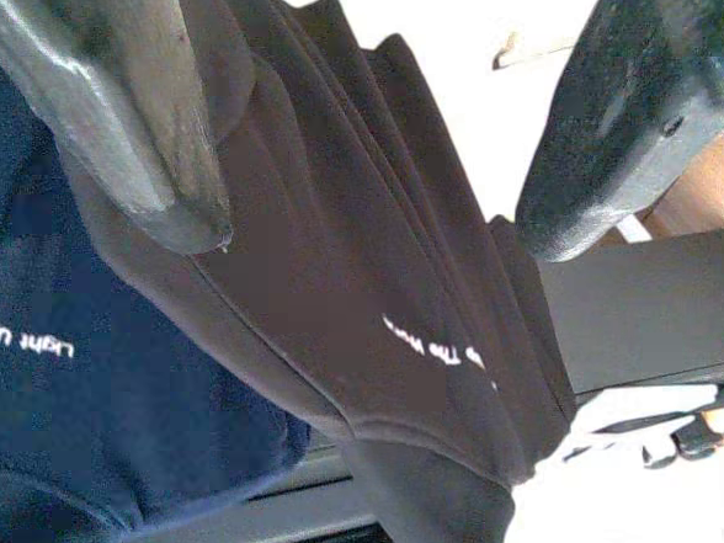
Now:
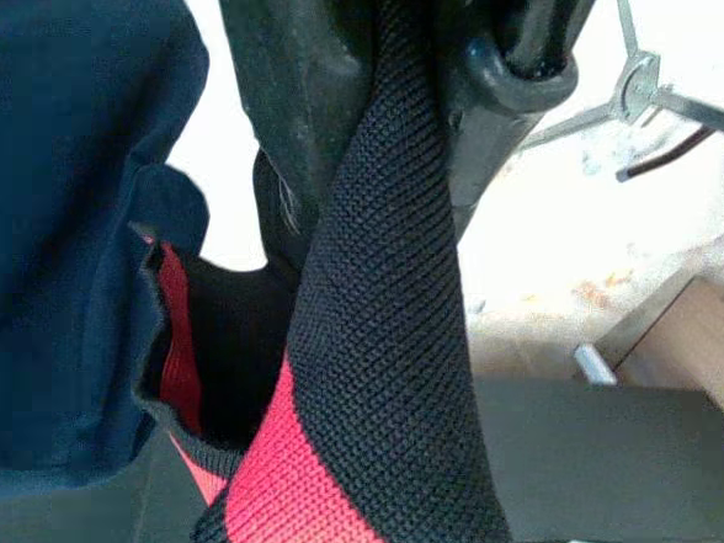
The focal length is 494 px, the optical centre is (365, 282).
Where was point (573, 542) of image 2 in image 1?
[605, 389]
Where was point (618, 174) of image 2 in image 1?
hidden
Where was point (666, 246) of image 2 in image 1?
hidden
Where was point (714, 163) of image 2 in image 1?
out of view
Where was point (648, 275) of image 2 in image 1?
hidden
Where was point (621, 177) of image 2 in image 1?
hidden
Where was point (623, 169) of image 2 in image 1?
hidden
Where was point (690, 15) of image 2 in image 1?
out of view
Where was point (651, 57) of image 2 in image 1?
out of view
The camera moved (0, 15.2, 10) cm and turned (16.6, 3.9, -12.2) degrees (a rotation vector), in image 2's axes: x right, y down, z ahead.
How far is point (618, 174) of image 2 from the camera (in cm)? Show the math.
Same point in image 1: hidden, so can't triangulate
Depth by eye ~ 96.1 cm
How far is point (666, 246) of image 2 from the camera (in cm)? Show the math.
Same point in image 1: hidden, so can't triangulate
Depth by eye ~ 110.0 cm
